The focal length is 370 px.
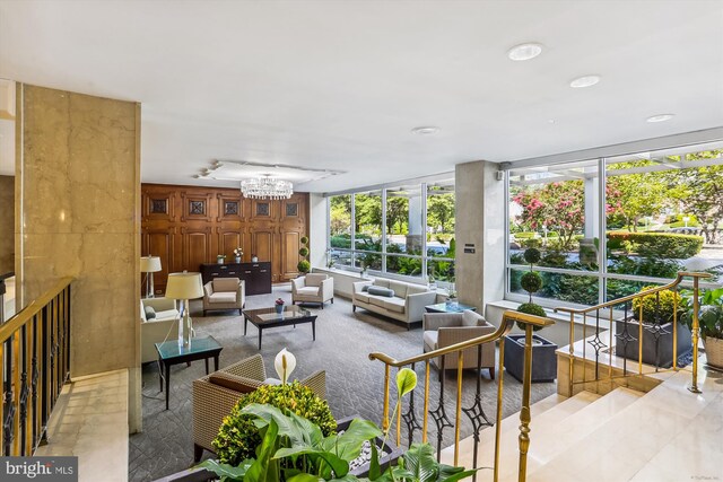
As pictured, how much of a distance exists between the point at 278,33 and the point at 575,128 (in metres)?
3.27

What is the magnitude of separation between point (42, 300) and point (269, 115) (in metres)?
2.33

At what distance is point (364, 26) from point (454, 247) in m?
5.21

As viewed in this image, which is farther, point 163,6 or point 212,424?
point 212,424

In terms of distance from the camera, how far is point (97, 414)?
2.50 m

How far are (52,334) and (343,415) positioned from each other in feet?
7.72

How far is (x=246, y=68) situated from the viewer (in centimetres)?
250

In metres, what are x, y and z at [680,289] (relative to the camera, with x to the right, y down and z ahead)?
(3.60, 0.55, 4.20)

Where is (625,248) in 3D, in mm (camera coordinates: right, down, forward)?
(3379, 101, 4758)

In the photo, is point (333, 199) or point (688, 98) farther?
point (333, 199)

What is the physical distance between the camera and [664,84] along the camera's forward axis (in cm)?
270

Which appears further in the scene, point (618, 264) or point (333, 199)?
point (333, 199)

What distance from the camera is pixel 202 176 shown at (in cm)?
743

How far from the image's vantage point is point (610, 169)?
4.87m

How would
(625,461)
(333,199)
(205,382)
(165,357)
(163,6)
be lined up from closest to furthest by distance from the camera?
(163,6), (625,461), (205,382), (165,357), (333,199)

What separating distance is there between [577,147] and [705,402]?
10.2 feet

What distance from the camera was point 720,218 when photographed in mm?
4035

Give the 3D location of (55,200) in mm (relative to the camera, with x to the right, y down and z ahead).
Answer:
(-2308, -307, 2805)

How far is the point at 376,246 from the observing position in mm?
9219

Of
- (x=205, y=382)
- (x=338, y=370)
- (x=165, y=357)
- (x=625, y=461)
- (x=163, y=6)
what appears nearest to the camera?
(x=163, y=6)

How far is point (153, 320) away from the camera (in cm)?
479

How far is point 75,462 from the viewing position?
76.5 inches

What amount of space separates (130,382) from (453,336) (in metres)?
3.08
